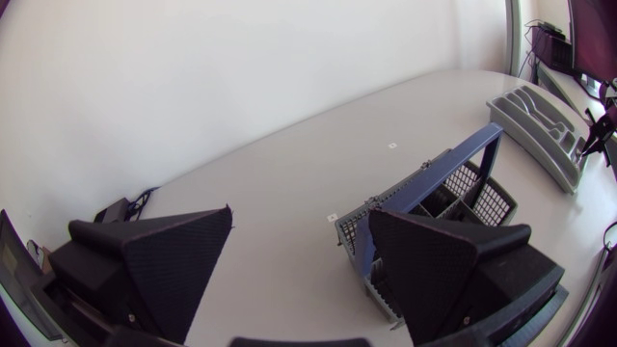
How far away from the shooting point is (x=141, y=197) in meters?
0.640

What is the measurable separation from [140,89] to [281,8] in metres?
0.468

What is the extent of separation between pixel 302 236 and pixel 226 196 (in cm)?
25.0

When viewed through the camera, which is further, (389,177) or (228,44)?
(228,44)

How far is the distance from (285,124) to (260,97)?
4.99 inches

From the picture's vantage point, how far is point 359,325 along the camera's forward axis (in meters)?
0.240

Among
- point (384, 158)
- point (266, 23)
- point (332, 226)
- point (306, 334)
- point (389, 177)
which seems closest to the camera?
point (306, 334)

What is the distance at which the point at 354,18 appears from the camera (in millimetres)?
555

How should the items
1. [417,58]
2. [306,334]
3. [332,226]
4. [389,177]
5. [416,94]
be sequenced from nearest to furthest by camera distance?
[306,334] → [332,226] → [389,177] → [416,94] → [417,58]

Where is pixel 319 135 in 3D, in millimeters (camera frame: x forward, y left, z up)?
(614, -57, 62)

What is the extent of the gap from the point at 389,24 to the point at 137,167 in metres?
1.001

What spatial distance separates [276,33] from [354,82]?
303mm

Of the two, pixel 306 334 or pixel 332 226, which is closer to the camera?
pixel 306 334

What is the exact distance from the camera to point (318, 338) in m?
0.240

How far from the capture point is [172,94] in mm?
542

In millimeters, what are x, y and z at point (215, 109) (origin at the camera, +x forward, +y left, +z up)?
(610, 251, 143)

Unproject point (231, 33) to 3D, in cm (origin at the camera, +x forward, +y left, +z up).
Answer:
(49.9, 18.1, 33.3)

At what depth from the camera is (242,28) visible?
1.641ft

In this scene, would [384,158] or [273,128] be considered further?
[273,128]

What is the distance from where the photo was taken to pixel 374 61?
65.5cm

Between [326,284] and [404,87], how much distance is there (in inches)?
26.55

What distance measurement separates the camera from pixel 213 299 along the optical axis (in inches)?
12.93

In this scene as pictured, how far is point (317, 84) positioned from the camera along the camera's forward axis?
0.656 metres
